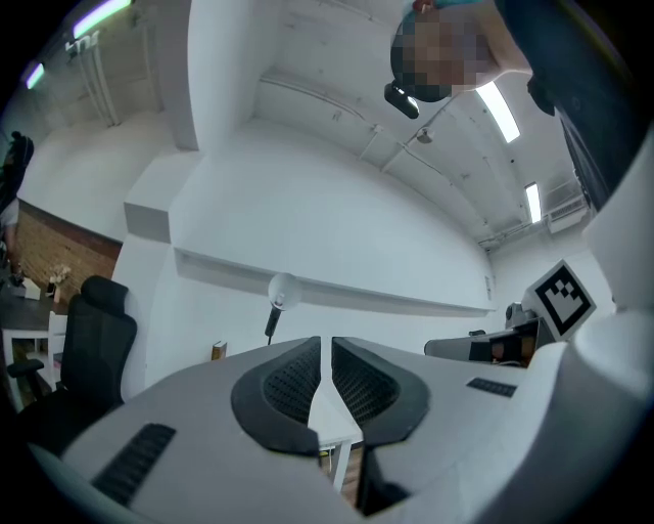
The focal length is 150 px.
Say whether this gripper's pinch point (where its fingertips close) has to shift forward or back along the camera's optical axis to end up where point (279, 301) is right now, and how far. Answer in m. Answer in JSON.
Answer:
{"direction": "forward", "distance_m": 0.512}

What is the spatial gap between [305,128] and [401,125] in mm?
1070

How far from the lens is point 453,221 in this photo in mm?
2416

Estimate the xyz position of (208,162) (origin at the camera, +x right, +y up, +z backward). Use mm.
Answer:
(-894, 741, -859)

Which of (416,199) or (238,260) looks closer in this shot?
(238,260)

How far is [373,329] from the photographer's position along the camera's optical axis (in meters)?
1.284

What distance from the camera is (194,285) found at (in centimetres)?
84.9

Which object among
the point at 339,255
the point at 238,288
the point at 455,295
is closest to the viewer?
the point at 238,288

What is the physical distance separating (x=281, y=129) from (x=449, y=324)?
3271mm

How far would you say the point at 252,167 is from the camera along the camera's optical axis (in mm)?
1097

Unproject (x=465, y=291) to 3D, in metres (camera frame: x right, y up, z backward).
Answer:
(2.129, -0.464, -1.921)

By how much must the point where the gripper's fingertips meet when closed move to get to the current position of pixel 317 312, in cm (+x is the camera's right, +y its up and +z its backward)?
(-9.6, -33.8, -103.0)

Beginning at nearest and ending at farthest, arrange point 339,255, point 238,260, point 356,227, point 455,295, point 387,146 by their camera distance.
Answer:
point 238,260
point 339,255
point 356,227
point 387,146
point 455,295

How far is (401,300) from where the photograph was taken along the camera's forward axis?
150.7cm

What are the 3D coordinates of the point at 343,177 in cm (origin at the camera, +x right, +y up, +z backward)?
(15.5, 87.1, -148.0)

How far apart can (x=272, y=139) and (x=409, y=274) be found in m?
1.955

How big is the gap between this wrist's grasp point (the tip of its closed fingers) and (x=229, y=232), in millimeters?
1055

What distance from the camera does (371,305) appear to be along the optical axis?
1.349m

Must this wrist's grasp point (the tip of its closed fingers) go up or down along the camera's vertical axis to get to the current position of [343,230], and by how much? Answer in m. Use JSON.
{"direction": "up", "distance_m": 0.310}

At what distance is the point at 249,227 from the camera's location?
0.963 metres

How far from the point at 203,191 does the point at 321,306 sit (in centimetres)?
124.0

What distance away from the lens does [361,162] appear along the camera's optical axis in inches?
67.20

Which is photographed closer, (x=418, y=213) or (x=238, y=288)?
(x=238, y=288)

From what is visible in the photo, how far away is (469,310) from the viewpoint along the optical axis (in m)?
2.041

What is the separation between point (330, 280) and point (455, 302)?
72.65 inches

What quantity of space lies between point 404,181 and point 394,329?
6.407ft

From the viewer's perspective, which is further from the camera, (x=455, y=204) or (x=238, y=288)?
(x=455, y=204)
